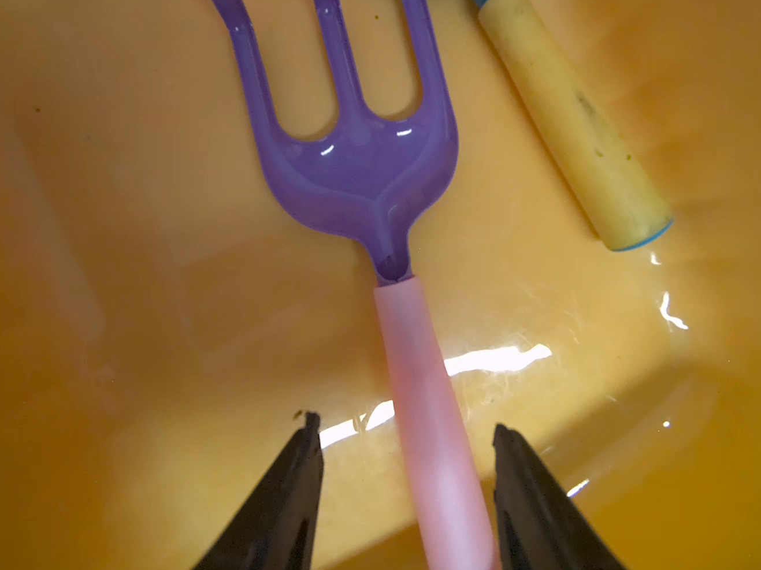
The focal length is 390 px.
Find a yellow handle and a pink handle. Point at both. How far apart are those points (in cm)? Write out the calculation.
Yellow handle: at (623, 204), depth: about 14.1 cm
Pink handle: at (442, 476), depth: about 12.9 cm
Offset in the image plane: about 10.9 cm
Depth offset = 14.1 - 12.9 = 1.2 cm
Total distance = sqrt(offset in the image plane^2 + depth offset^2) = sqrt(10.9^2 + 1.2^2) = 11.0 cm
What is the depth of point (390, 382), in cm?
14.9
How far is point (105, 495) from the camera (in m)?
0.117
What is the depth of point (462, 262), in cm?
15.3
